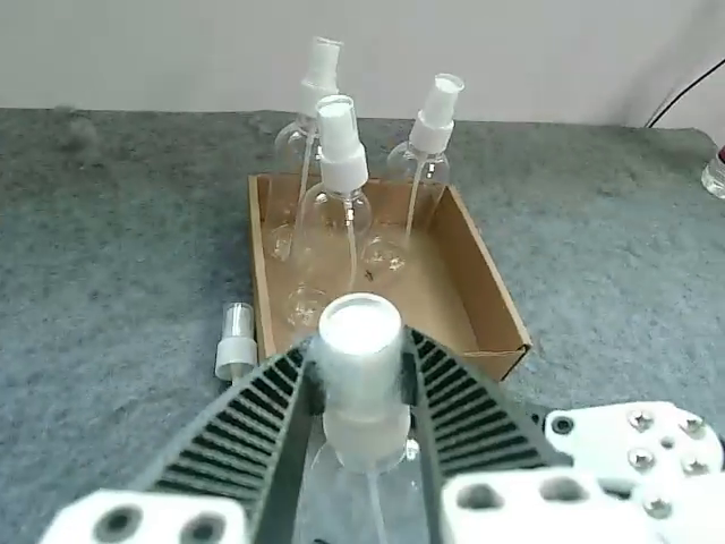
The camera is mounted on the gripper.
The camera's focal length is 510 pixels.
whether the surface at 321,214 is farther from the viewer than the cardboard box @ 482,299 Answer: No.
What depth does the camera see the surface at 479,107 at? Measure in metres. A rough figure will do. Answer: 0.54 m.
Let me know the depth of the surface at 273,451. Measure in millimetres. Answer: 89 mm.
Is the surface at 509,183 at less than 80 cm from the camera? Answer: Yes.
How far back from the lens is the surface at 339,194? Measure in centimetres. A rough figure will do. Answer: 25 cm.
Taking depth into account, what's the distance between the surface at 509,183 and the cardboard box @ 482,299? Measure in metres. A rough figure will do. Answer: 0.17 m.
